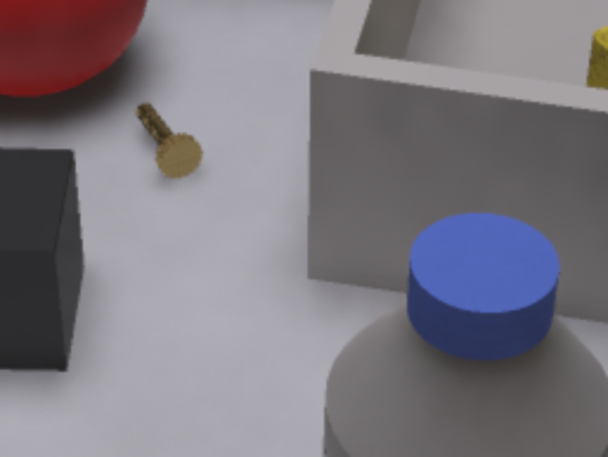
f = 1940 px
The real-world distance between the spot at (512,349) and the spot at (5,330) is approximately 19.2 cm.
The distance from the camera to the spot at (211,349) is 54.9 cm.
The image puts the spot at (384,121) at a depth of 52.9 cm.
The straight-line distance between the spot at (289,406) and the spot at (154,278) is 6.5 cm.
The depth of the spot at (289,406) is 53.2 cm.
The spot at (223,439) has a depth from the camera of 52.2 cm.
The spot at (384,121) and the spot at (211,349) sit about 8.1 cm from each other.
